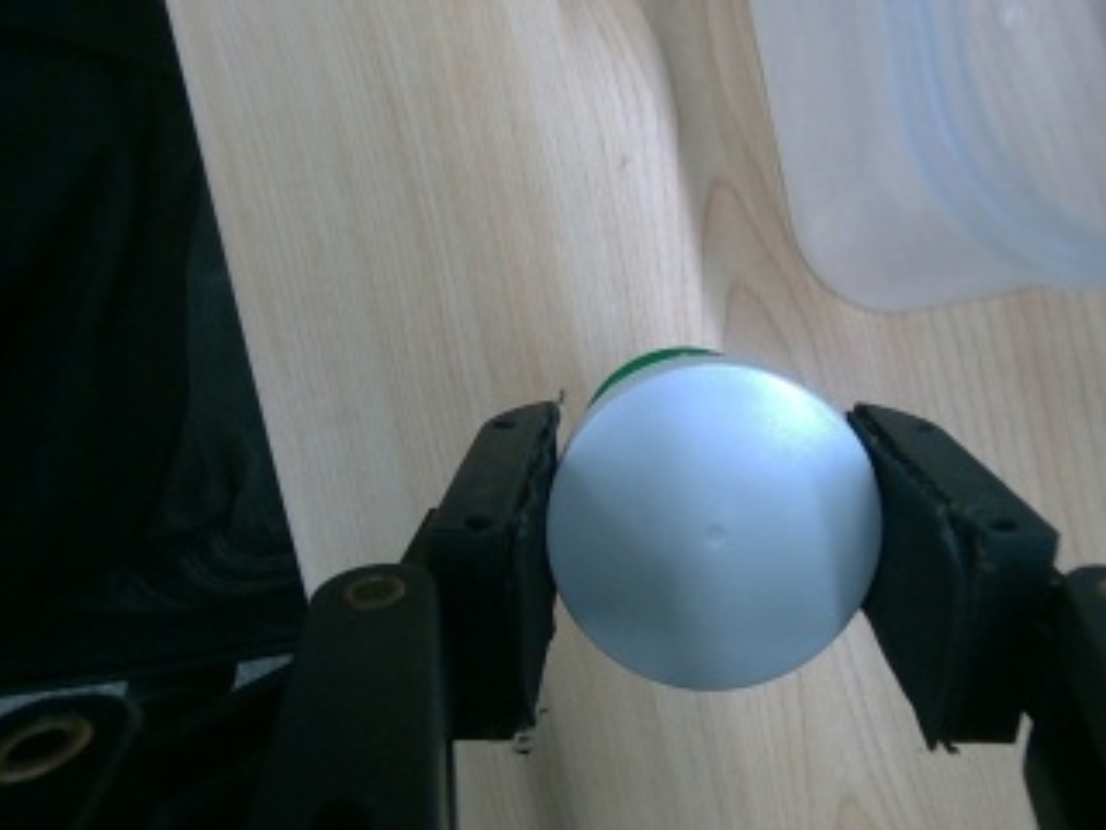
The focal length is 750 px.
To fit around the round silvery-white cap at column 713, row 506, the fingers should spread 3.9 cm.
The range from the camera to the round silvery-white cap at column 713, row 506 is 8.6 cm.
